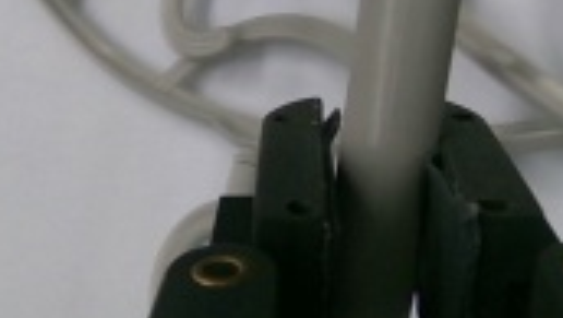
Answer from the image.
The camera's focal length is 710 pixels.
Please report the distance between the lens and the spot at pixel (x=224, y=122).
about 27.7 cm
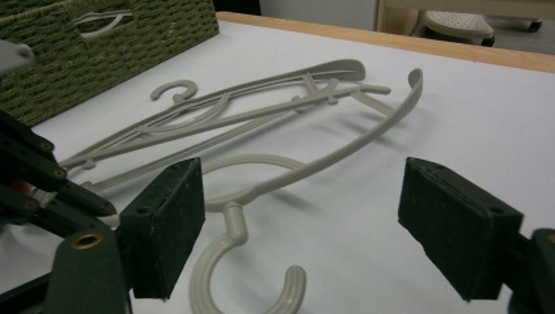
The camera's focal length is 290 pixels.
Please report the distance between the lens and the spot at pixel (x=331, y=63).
about 34.0 cm
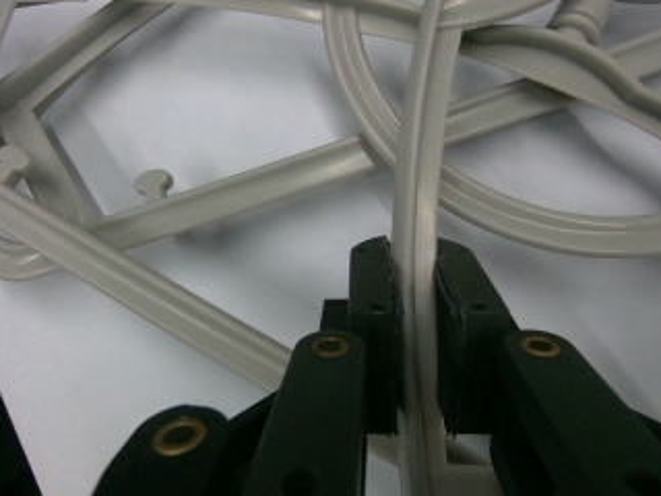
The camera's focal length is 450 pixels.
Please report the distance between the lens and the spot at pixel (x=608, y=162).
about 11.8 cm
